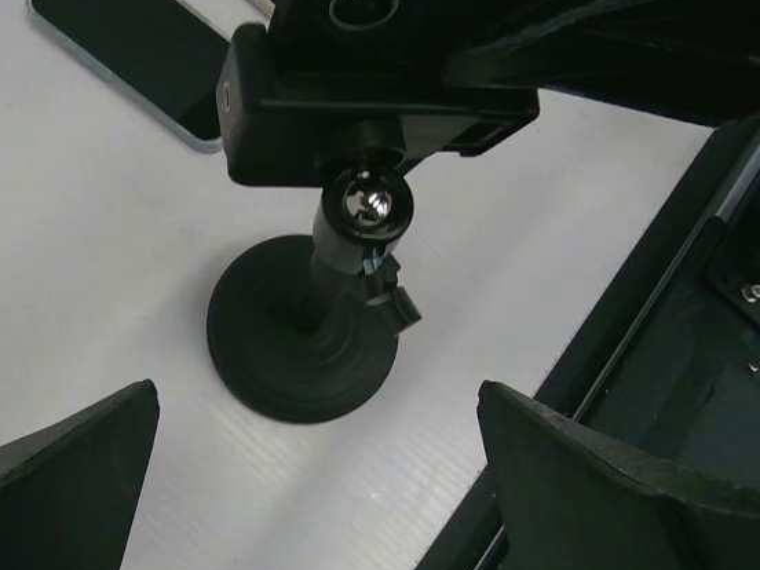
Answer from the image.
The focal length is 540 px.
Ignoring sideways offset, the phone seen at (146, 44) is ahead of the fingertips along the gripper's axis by 0.273 m.
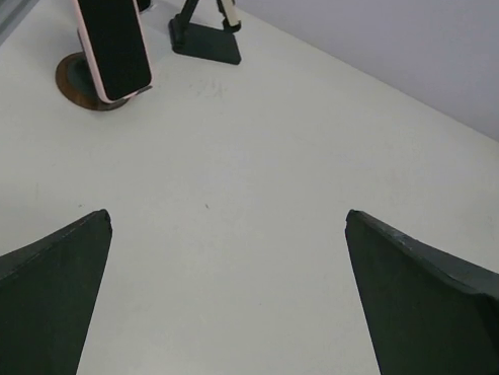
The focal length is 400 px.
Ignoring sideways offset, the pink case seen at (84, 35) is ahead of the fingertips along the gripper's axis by 0.285 m.
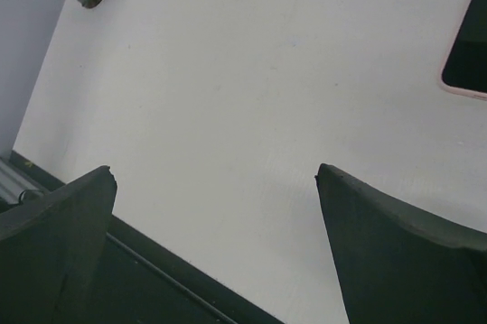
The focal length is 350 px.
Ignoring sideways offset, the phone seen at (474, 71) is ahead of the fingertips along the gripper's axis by 0.156 m.
